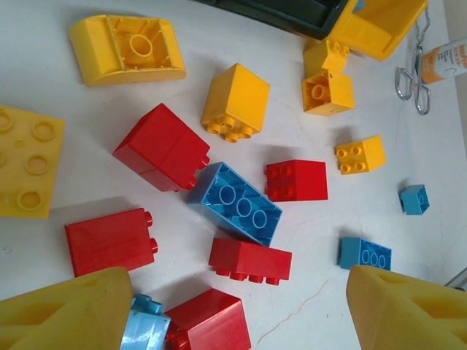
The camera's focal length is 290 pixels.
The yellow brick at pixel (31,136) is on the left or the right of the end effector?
left
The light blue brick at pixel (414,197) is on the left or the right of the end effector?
right
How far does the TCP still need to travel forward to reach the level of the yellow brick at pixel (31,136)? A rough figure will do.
5 centimetres
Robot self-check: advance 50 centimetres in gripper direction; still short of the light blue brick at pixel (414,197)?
no
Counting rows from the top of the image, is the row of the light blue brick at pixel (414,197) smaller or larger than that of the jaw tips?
smaller
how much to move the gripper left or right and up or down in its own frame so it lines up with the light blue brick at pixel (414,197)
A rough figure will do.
right: 23 centimetres, down: 11 centimetres
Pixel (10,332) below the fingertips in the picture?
yes
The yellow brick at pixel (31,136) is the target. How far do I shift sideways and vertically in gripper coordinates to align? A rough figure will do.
left: 9 centimetres, up: 3 centimetres
